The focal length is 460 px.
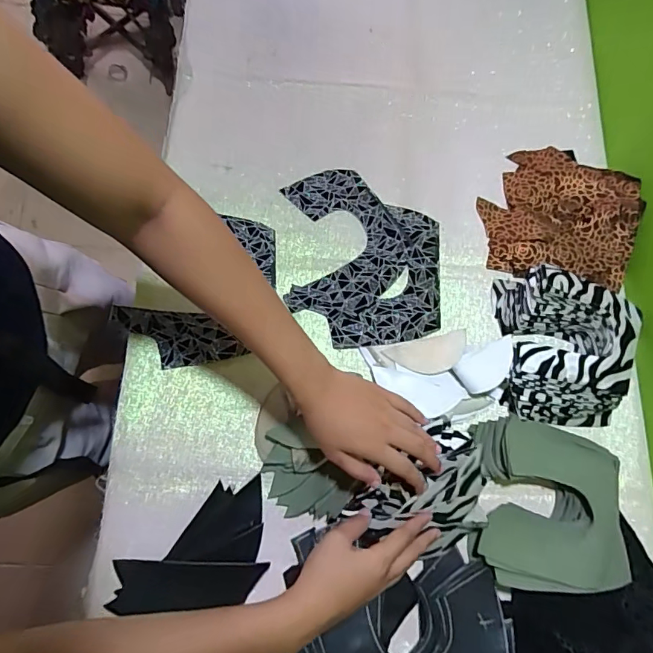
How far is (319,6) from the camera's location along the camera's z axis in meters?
0.68

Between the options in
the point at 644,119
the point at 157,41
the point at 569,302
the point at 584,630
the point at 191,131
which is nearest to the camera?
the point at 584,630

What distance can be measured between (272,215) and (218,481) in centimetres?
31.8

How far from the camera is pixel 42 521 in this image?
4.136ft

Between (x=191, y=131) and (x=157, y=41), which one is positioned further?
(x=157, y=41)

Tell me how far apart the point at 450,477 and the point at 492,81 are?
1.815 feet

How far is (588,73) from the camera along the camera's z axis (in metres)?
0.67

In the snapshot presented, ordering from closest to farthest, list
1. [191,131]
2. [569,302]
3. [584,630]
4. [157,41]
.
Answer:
[584,630] < [569,302] < [191,131] < [157,41]

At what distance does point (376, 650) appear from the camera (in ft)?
1.50

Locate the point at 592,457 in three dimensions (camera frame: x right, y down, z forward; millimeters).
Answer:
(293, 144, 512)

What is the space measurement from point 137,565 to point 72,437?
9.25 inches

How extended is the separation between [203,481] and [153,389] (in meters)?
0.11

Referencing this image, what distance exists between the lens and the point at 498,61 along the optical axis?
2.181ft

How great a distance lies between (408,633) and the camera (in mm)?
487

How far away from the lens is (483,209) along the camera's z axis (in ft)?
1.99

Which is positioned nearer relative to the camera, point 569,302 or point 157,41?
point 569,302

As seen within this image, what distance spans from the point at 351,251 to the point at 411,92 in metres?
0.26

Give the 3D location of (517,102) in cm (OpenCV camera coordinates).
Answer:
(27.6, -32.3, 65.5)

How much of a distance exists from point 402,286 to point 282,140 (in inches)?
10.69

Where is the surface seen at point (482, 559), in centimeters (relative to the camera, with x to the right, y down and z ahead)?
(16.0, 23.8, 48.1)

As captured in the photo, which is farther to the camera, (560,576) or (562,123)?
(562,123)

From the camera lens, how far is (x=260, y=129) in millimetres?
636

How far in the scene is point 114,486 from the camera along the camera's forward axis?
19.33 inches
